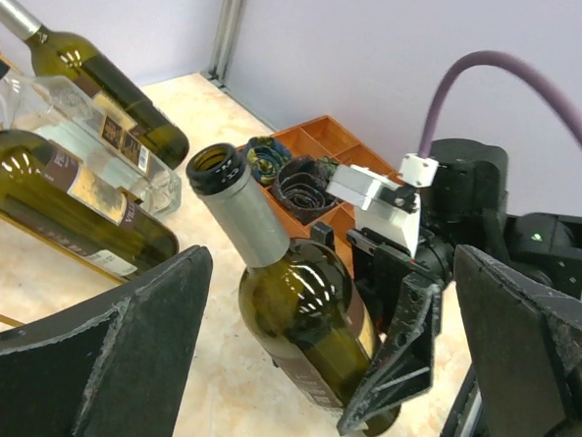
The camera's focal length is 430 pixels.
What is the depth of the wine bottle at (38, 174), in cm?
36.9
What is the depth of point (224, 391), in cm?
45.2
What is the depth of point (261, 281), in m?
0.244
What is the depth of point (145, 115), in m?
0.552
